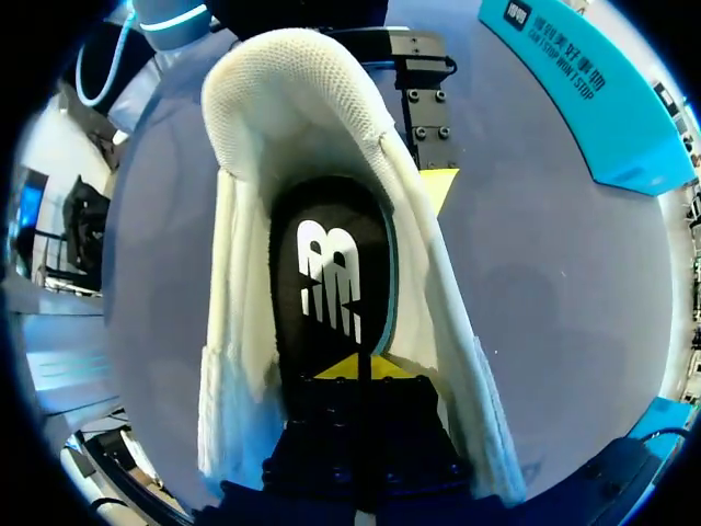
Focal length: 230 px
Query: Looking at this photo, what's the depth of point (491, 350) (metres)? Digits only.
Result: 0.13
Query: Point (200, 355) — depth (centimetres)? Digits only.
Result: 14
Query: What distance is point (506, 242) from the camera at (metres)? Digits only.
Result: 0.14
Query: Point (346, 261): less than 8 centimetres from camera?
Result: No
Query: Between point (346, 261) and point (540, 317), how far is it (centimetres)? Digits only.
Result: 15
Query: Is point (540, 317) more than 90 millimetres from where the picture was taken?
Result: Yes
